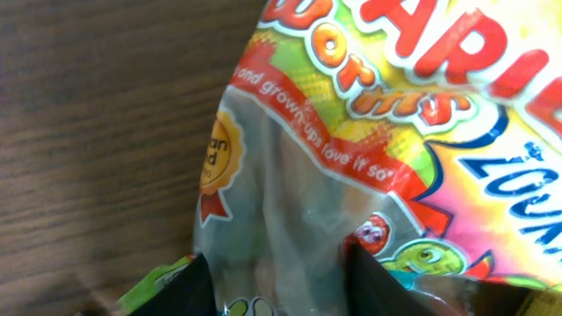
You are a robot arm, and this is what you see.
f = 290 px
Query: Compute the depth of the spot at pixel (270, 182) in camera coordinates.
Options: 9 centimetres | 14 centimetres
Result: 9 centimetres
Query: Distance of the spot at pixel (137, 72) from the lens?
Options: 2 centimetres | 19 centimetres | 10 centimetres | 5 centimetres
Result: 10 centimetres
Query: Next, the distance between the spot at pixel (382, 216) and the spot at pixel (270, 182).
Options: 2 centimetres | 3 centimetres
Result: 3 centimetres
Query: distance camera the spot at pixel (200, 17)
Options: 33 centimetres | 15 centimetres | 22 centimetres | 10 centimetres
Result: 10 centimetres
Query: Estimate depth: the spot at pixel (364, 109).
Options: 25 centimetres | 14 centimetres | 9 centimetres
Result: 9 centimetres
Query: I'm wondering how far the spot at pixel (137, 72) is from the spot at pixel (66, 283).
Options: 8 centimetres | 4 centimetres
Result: 8 centimetres
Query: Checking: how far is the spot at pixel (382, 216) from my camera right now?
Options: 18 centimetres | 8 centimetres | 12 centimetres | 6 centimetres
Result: 8 centimetres
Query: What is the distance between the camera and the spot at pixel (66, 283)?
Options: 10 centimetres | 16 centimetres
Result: 10 centimetres
